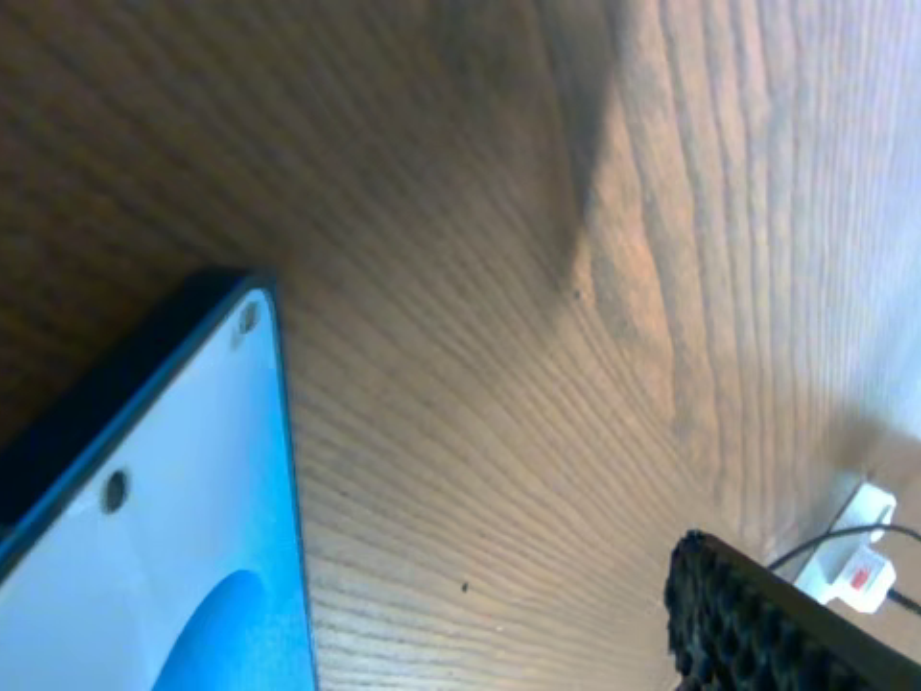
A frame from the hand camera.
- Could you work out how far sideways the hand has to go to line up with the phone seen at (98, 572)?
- Should be 3.0 cm left.
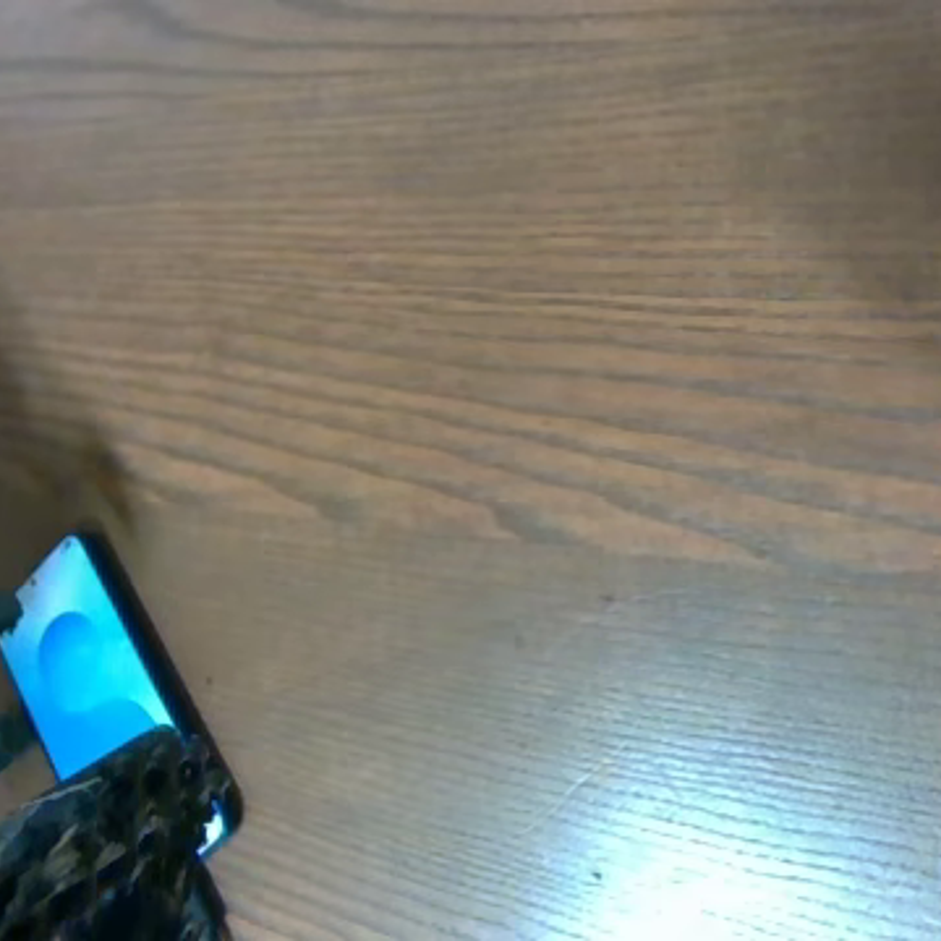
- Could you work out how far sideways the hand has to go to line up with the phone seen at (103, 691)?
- Should be 21.5 cm left.
